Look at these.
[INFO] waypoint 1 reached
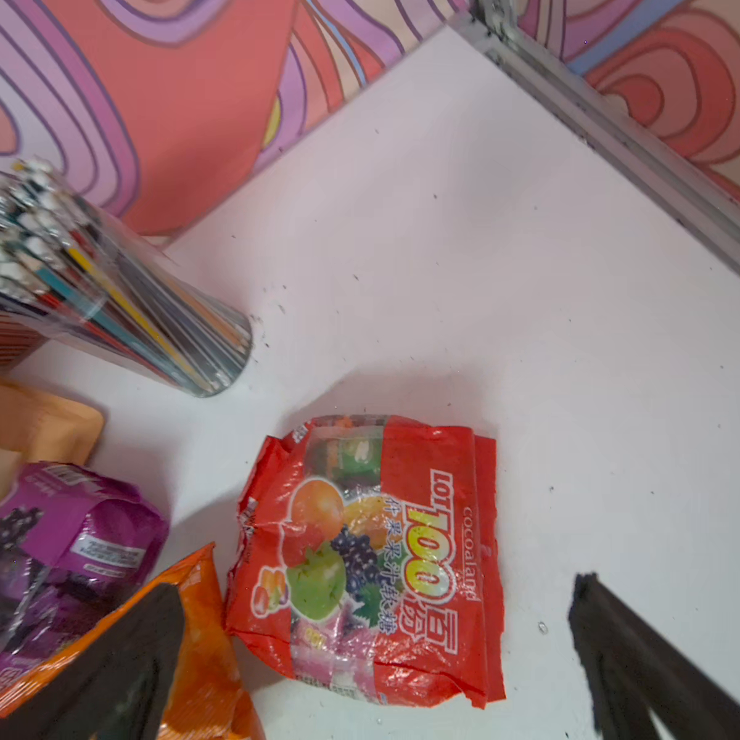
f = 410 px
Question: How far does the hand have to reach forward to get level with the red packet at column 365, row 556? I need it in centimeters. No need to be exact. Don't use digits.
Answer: ten centimetres

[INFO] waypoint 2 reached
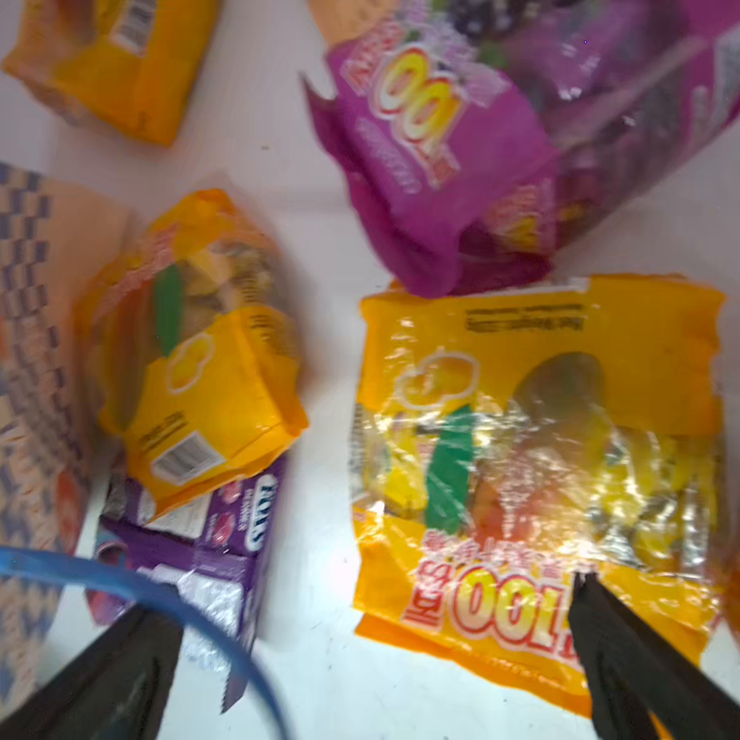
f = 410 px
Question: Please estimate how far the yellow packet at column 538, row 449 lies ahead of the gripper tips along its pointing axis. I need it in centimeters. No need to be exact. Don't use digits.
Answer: seven centimetres

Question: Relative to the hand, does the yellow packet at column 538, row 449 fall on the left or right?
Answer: right

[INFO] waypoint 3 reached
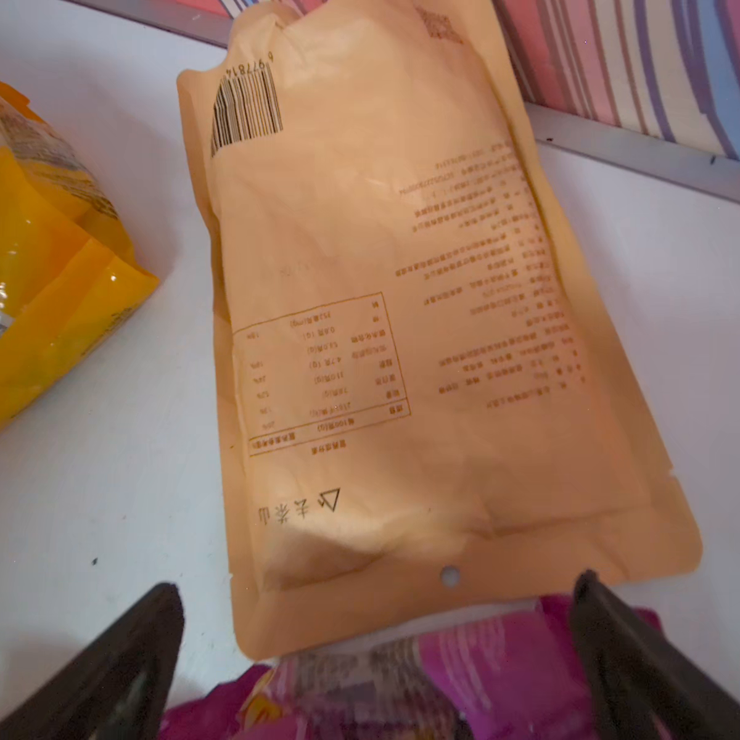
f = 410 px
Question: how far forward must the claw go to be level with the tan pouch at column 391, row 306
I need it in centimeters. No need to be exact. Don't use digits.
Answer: ten centimetres

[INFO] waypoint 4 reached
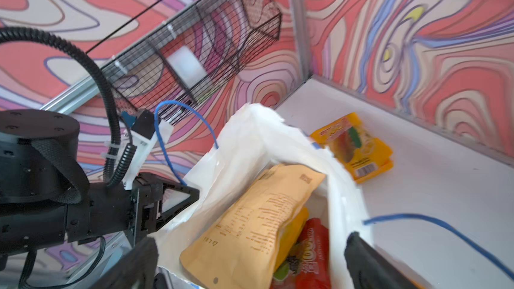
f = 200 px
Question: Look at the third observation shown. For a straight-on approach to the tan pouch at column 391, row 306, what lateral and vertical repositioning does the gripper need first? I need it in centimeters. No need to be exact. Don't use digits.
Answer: right one centimetre; up three centimetres

